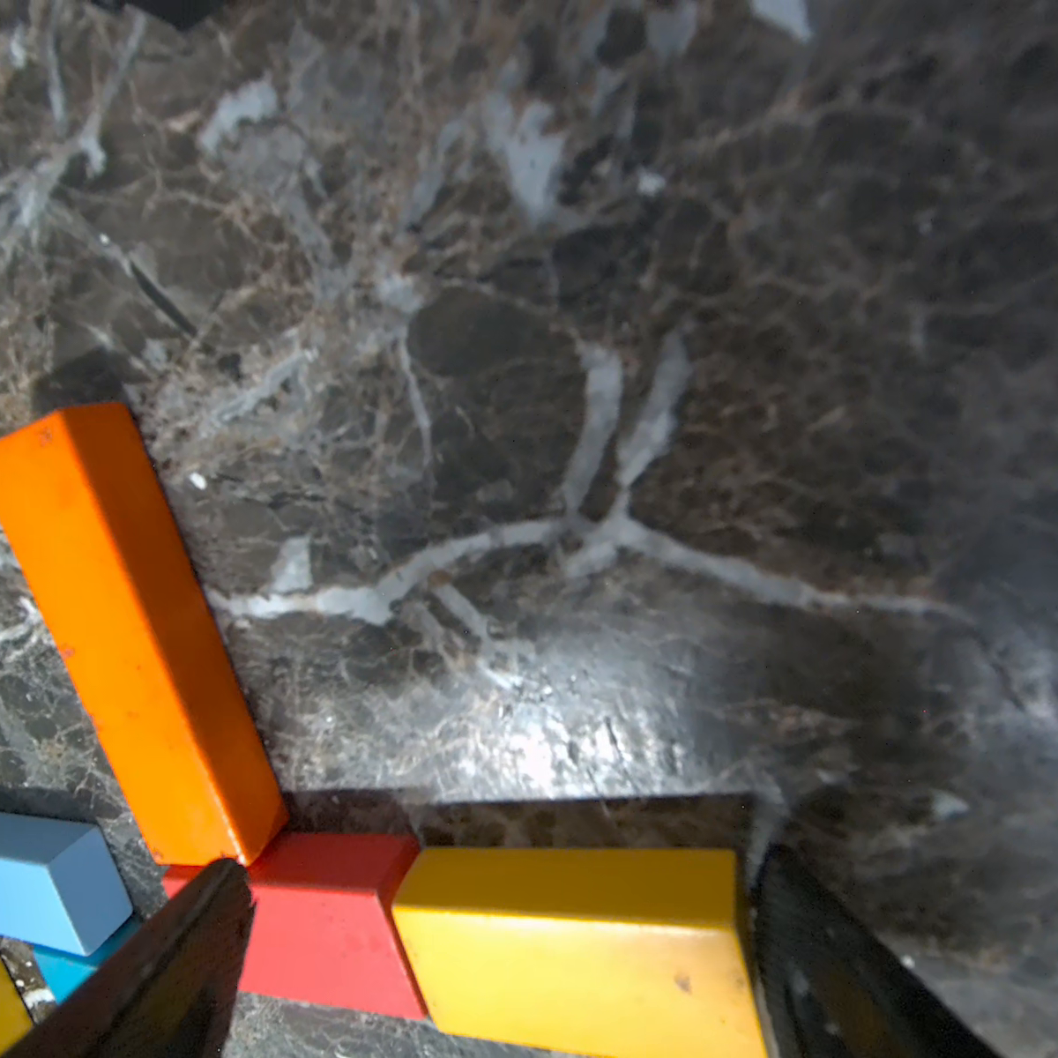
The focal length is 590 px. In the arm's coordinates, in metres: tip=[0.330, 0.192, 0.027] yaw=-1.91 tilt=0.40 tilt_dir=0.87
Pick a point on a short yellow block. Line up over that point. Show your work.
Short yellow block: at (576, 945)
Where the gripper would land: (531, 810)
Error right in the picture ~ 0.012 m
Error up in the picture ~ -0.011 m
Picture right, in the arm's axes = (cos(yaw), sin(yaw)) = (cos(-1.91), sin(-1.91)) = (-0.333, -0.943)
Picture up, in the arm's axes = (-sin(yaw), cos(yaw)) = (0.943, -0.333)
Move = error right * picture right + error up * picture up = 0.012 * (-0.333, -0.943) + (-0.011) * (0.943, -0.333) = (-0.014, -0.008) m
New position = tip + move = (0.330, 0.192) + (-0.014, -0.008) = (0.316, 0.184) m
Length of the move = sqrt((-0.014)**2 + (-0.008)**2) = 0.016 m
Lined up before the move (within 0.02 m)? 0.016 < 0.02, so yes
